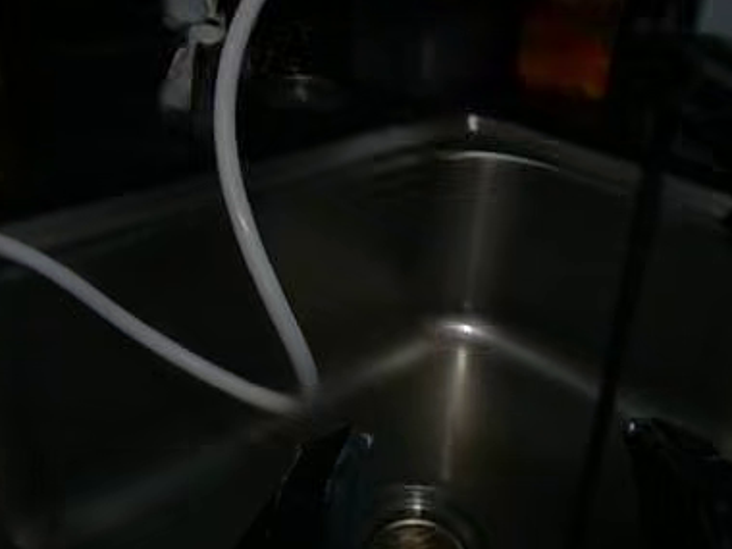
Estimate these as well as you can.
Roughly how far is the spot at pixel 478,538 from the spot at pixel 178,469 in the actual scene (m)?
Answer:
0.215 m.
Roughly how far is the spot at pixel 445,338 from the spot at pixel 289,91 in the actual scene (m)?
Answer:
0.253 m.
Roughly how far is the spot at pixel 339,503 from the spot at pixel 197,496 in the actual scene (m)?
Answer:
0.473 m.
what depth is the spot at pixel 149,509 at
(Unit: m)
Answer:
0.517 m.
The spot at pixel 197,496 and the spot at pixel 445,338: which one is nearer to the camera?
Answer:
The spot at pixel 197,496.
